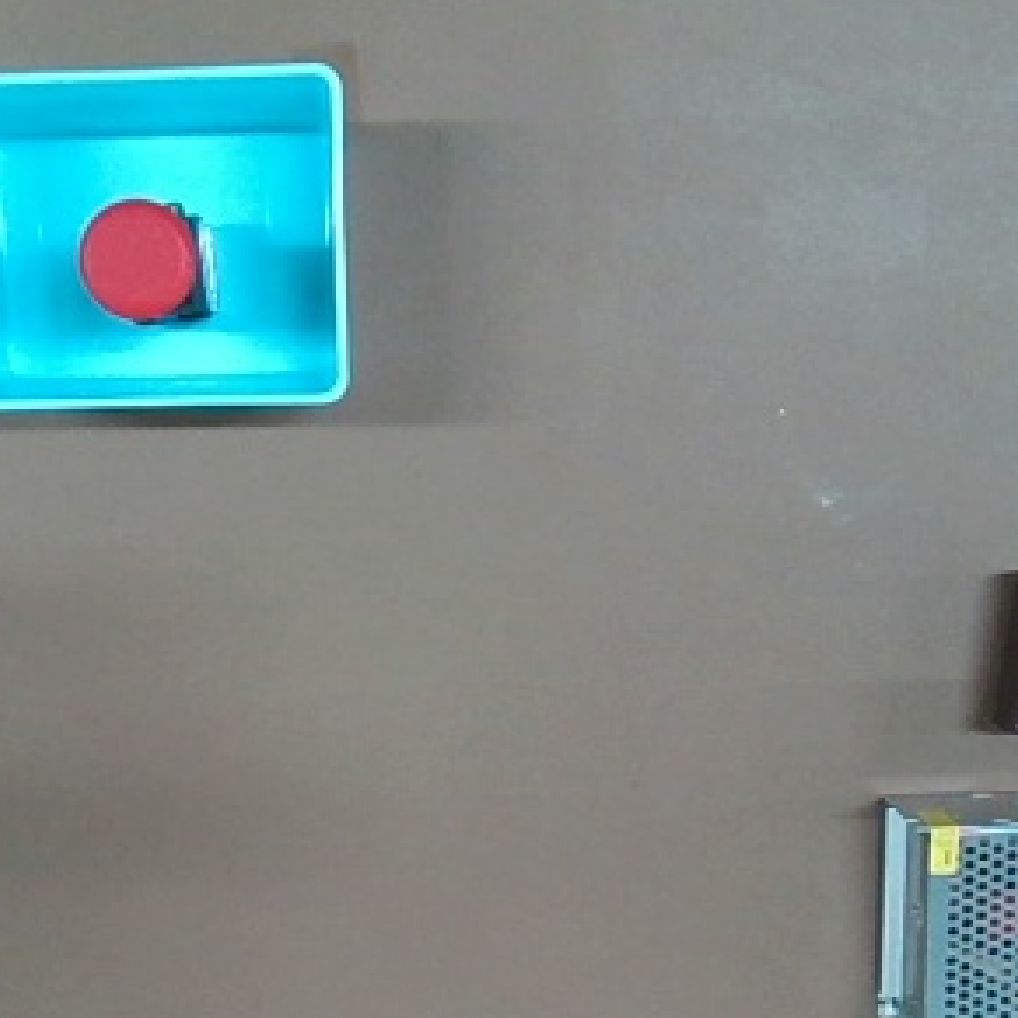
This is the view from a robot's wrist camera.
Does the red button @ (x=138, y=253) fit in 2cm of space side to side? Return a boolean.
false
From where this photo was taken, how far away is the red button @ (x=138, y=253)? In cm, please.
44.2
